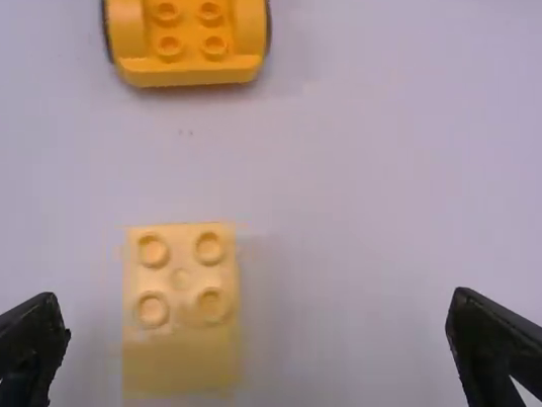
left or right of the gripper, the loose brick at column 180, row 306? left
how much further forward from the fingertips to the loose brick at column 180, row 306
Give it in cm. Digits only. 0.9
